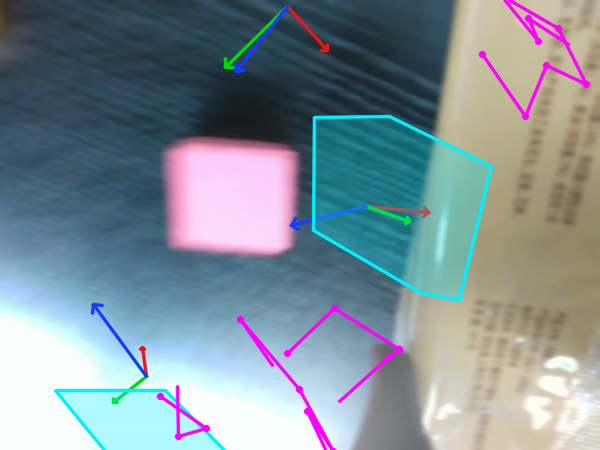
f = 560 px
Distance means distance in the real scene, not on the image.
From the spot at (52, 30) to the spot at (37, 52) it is 0.010m.
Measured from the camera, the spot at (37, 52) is 0.209m away.
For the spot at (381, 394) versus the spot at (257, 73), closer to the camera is the spot at (381, 394).
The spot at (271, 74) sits 0.217m from the camera.
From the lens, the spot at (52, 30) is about 0.207m away.
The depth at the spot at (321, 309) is 0.250m.
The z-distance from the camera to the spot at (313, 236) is 0.238m.
